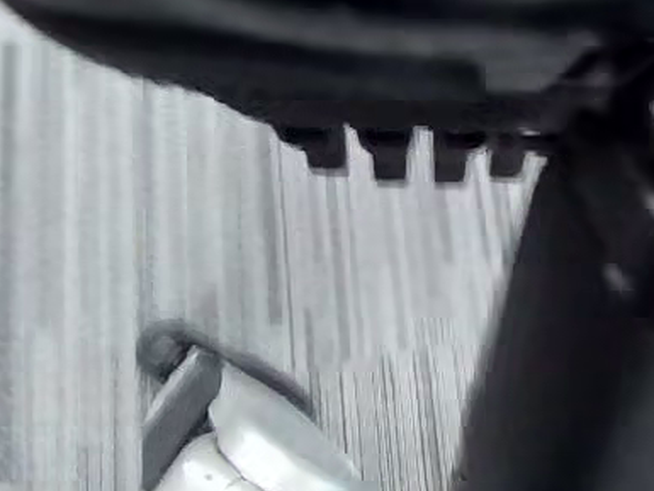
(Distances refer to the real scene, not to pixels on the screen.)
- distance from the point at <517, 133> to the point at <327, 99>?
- 0.023m
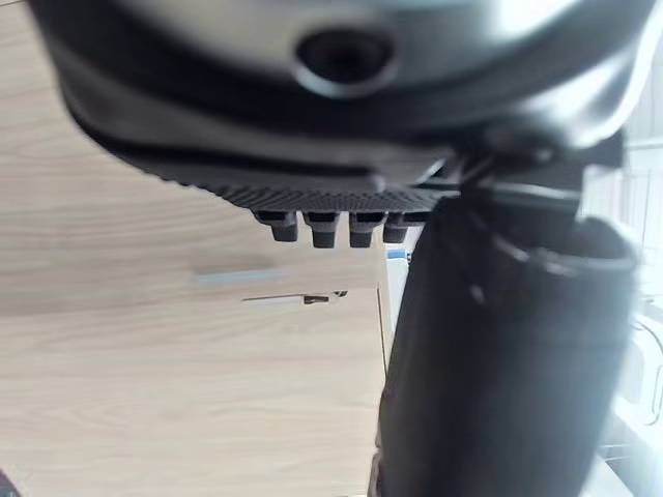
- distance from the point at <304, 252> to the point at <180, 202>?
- 0.192m
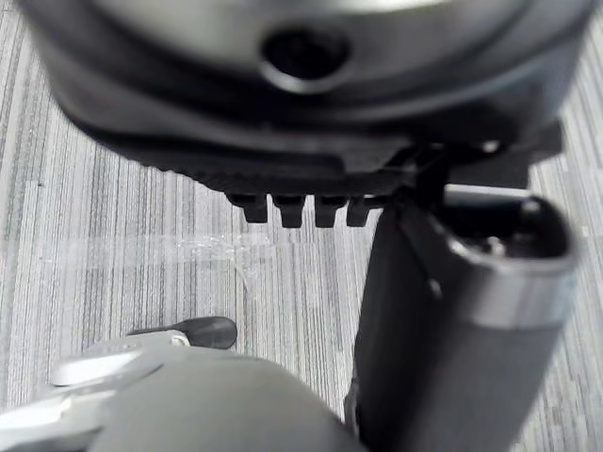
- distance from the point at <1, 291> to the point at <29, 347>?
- 0.111m
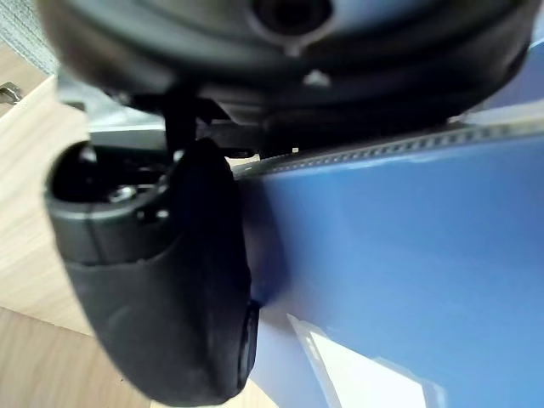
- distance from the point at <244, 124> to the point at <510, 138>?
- 0.051m
